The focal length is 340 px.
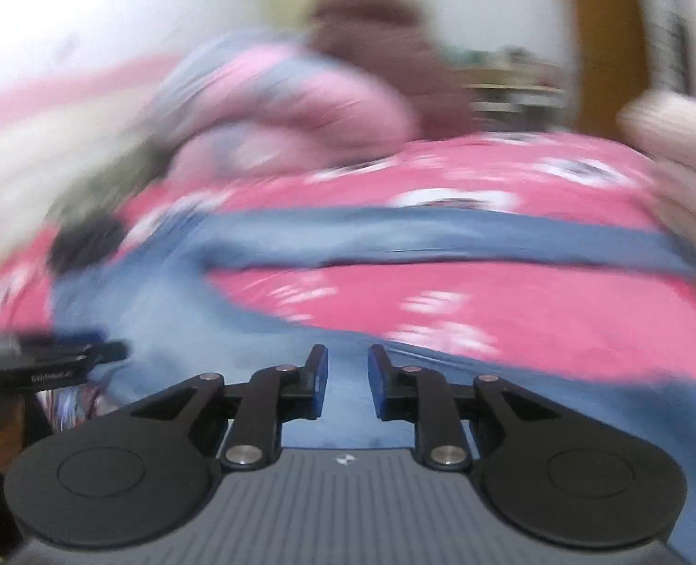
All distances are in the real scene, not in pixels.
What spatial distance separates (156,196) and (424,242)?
90.2cm

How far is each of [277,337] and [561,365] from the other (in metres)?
0.239

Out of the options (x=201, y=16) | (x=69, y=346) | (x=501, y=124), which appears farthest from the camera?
(x=501, y=124)

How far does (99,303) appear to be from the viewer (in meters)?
0.389

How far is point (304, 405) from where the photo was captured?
0.298 feet

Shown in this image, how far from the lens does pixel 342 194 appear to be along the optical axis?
0.657 meters

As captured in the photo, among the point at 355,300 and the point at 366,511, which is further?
the point at 355,300

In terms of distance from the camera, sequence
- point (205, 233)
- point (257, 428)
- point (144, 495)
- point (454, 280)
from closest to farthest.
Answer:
1. point (144, 495)
2. point (257, 428)
3. point (454, 280)
4. point (205, 233)

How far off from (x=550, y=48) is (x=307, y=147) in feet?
6.871

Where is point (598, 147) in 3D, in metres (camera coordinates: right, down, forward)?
(0.812, -0.425, 0.849)

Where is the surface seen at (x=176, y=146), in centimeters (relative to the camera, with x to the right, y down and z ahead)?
(-54.2, -42.7, 94.6)

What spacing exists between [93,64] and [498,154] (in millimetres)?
1535

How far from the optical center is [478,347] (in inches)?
10.30

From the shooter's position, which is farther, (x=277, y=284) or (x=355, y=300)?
(x=277, y=284)

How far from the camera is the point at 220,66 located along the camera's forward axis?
85.1 cm

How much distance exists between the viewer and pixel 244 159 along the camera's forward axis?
0.859 meters

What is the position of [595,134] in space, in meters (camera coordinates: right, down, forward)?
(1.606, -0.937, 1.678)

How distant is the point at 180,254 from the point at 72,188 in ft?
2.752

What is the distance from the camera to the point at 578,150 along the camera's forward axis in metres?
0.814

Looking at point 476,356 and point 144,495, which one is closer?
point 144,495

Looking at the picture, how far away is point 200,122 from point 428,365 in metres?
0.946

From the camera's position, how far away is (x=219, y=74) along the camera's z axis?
82.7 centimetres

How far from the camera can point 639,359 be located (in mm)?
207
